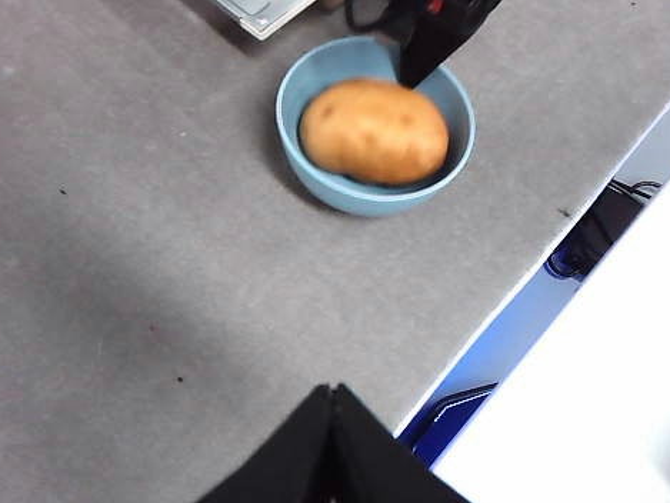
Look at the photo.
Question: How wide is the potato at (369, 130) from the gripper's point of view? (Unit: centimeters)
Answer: It measures about 6.4 centimeters.

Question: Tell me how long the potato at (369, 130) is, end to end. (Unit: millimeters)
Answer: I'd guess 93 millimeters.

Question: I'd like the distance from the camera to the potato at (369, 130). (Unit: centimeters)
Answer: 39.3 centimeters from the camera.

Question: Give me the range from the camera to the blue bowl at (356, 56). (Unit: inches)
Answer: Its depth is about 16.5 inches.

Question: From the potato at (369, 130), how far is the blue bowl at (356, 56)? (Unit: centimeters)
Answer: The distance is about 6.0 centimeters.

